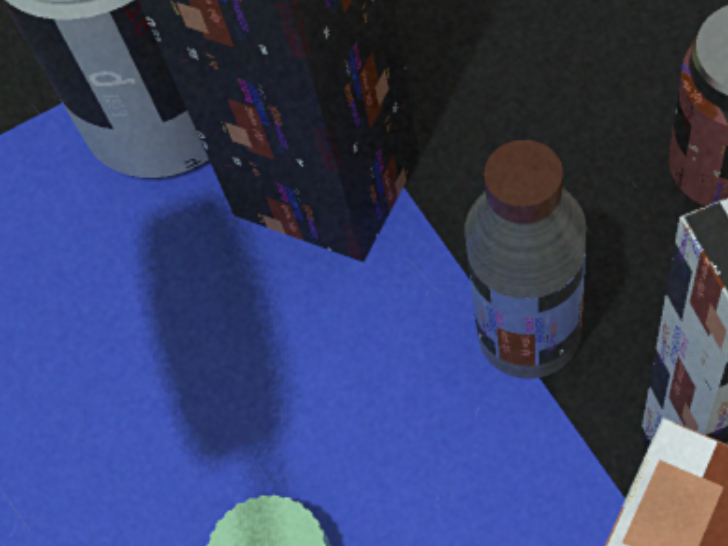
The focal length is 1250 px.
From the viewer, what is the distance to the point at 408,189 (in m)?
0.650

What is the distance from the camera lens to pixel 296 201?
60.2 cm

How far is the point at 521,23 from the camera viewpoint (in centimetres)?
69.1

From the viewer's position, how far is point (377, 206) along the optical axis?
619 mm

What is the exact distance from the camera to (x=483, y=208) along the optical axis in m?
0.498

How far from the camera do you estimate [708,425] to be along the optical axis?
0.454 meters

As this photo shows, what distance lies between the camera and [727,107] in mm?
546

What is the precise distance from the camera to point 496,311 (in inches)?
21.04
